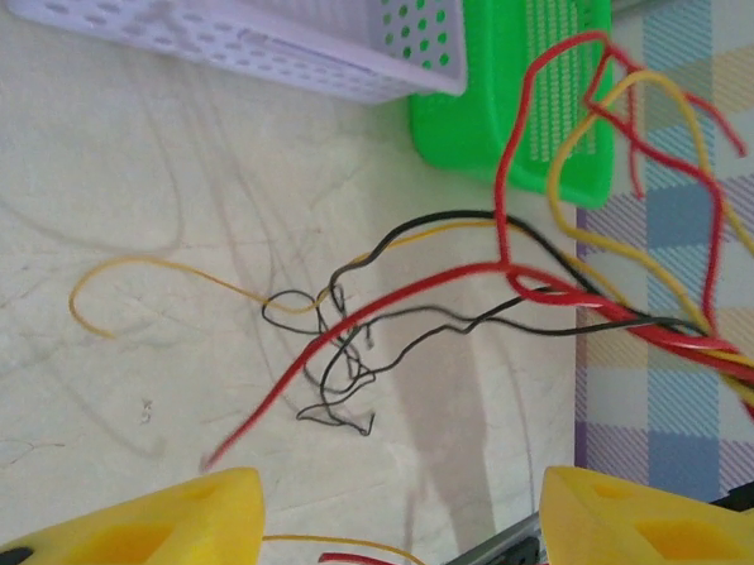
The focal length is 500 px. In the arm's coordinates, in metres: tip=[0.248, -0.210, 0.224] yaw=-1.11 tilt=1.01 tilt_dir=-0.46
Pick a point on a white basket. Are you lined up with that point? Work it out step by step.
White basket: pixel (324, 53)
Spot straight below the gripper: (41, 410)
Error right in the picture: about 0.085 m
Error up in the picture: about 0.172 m
Picture right, in the arm's axes = (cos(yaw), sin(yaw)) = (cos(-1.11), sin(-1.11)) = (0.445, -0.896)
Picture up, in the arm's axes = (-sin(yaw), cos(yaw)) = (0.896, 0.445)
Move = error right * picture right + error up * picture up = 0.085 * (0.445, -0.896) + 0.172 * (0.896, 0.445) = (0.192, 0.000) m
Target = tip + move = (0.248, -0.210) + (0.192, 0.000) = (0.440, -0.210) m
Length of the move = sqrt(0.192^2 + 0.000^2) = 0.192 m
Lined up (within 0.02 m)? 0.192 >= 0.02, so no
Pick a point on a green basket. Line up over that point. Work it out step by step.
Green basket: pixel (462, 132)
Spot straight below the gripper: (41, 410)
Error right in the picture: about 0.236 m
Error up in the picture: about 0.187 m
Picture right, in the arm's axes = (cos(yaw), sin(yaw)) = (cos(-1.11), sin(-1.11)) = (0.445, -0.896)
Picture up, in the arm's axes = (-sin(yaw), cos(yaw)) = (0.896, 0.445)
Move = error right * picture right + error up * picture up = 0.236 * (0.445, -0.896) + 0.187 * (0.896, 0.445) = (0.273, -0.128) m
Target = tip + move = (0.248, -0.210) + (0.273, -0.128) = (0.521, -0.338) m
Length of the move = sqrt(0.273^2 + (-0.128)^2) = 0.302 m
Already lined up (within 0.02 m)? 0.302 >= 0.02, so no
